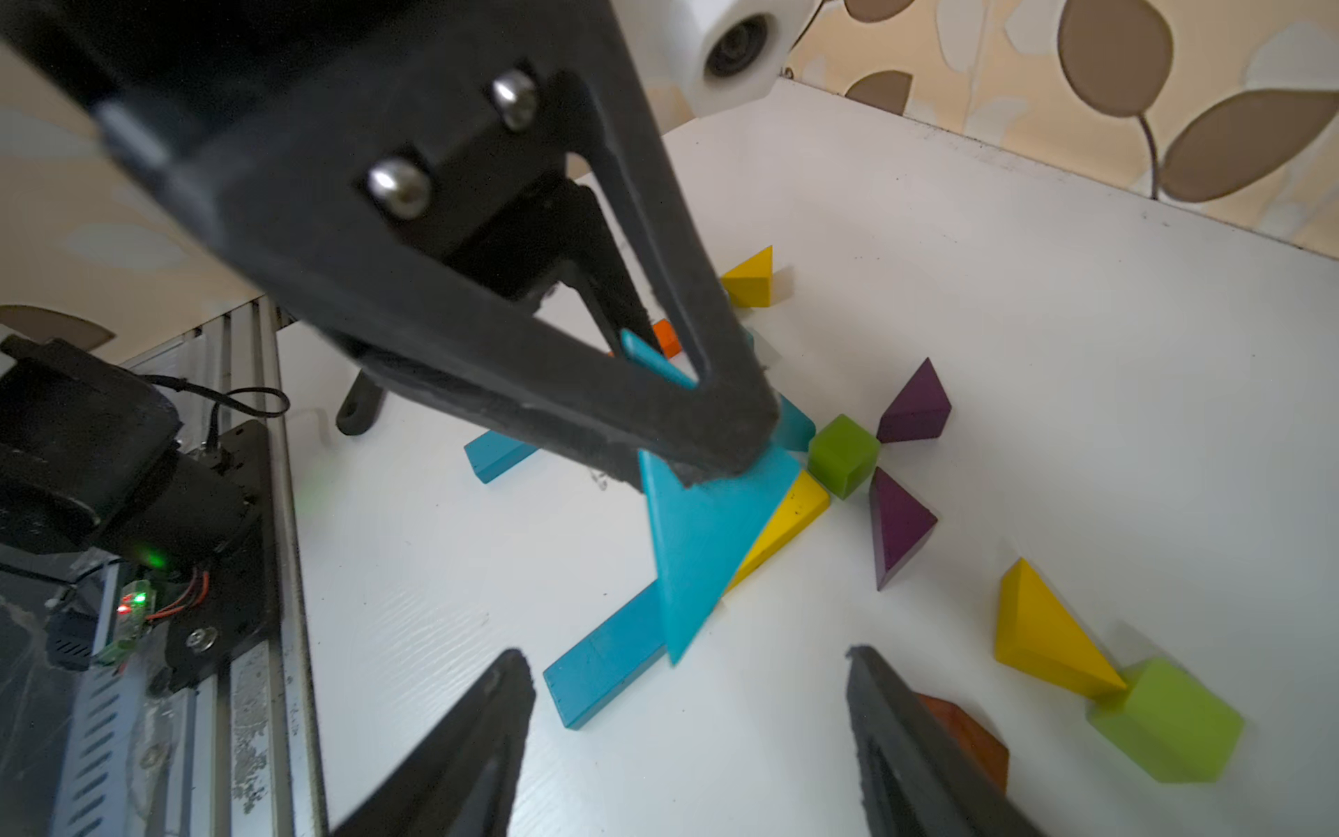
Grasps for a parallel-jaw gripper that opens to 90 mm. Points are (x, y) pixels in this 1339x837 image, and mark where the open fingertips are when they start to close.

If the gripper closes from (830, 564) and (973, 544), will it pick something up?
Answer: Yes

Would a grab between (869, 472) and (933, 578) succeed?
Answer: No

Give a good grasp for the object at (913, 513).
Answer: [[852, 531], [946, 541]]

